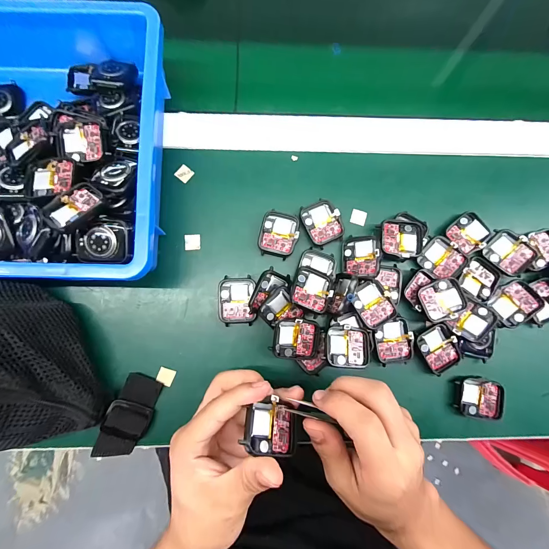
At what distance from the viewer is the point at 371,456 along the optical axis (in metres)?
0.178

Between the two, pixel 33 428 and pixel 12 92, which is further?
pixel 12 92

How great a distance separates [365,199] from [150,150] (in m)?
0.217

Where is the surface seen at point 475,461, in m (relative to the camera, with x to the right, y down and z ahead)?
(0.677, 0.629, 0.946)

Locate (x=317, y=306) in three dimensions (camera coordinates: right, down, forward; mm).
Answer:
(40, 30, 262)

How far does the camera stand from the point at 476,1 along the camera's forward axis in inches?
28.35

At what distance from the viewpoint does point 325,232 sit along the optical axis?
0.290 metres

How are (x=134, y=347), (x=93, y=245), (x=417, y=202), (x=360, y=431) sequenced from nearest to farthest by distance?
(x=360, y=431) → (x=93, y=245) → (x=134, y=347) → (x=417, y=202)

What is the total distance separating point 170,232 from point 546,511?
1.490 metres

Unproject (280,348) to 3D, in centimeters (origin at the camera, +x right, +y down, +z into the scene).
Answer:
(0.5, 6.9, 26.4)

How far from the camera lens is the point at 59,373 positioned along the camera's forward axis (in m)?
0.227

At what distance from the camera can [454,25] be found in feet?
2.544

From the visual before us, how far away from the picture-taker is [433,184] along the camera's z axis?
0.314 metres

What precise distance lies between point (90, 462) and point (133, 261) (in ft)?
3.279

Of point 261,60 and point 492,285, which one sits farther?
point 261,60

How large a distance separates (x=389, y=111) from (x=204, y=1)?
78.5 centimetres

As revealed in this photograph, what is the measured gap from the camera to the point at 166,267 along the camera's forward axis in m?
0.286

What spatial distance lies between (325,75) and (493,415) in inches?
15.96

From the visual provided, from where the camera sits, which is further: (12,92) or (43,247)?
(12,92)

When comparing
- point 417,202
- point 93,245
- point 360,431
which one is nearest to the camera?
point 360,431

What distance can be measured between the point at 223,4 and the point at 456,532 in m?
1.176

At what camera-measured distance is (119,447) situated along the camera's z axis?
0.257 metres

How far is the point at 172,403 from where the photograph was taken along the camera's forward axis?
27.2 cm
